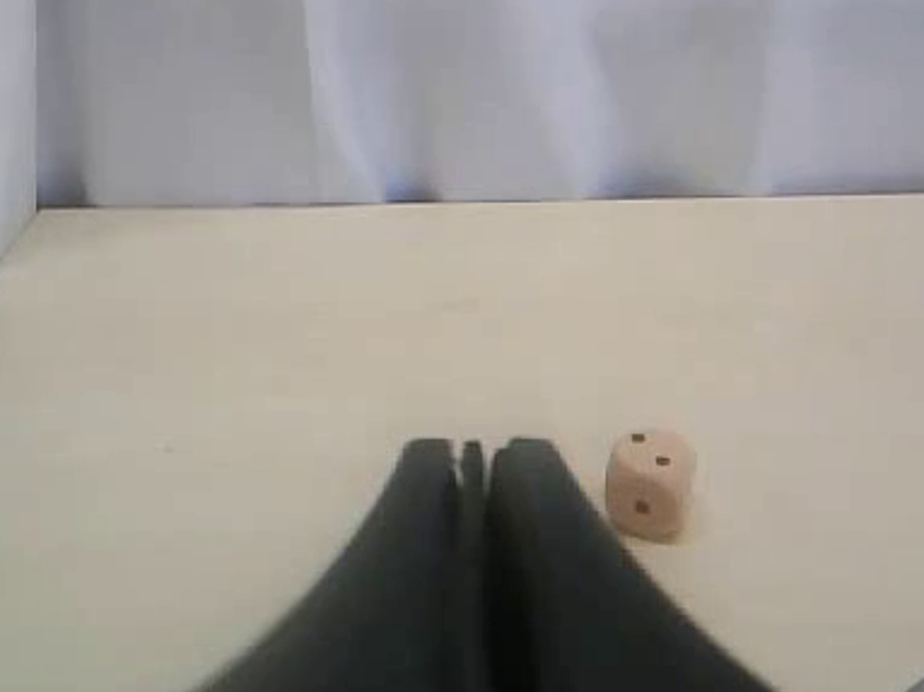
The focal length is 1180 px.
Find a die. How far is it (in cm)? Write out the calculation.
Pixel: (650, 481)
Edges: (639, 537), (657, 430)
Apparent size = sqrt((657 - 639)**2 + (537 - 430)**2) = 109 px
Actual size ~ 3.9 cm
Distance = focal length * actual size / apparent size = 1180 * 3.9 / 109 = 42.2 cm
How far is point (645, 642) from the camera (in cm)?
7.8
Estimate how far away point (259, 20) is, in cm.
63.9
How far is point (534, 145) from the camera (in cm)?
68.0
